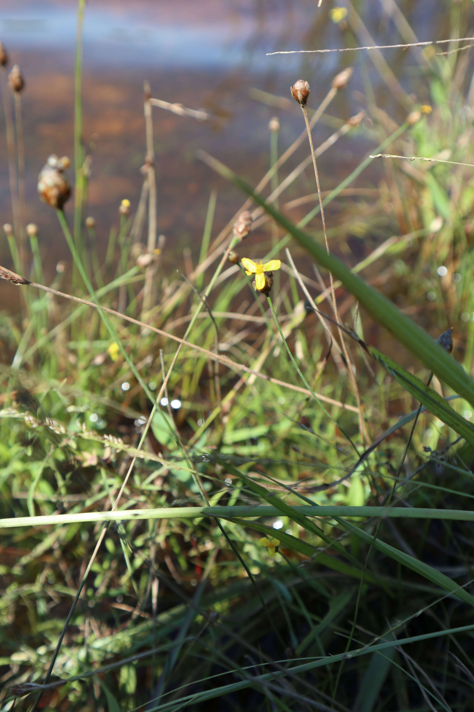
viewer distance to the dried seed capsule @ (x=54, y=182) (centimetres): 20.1
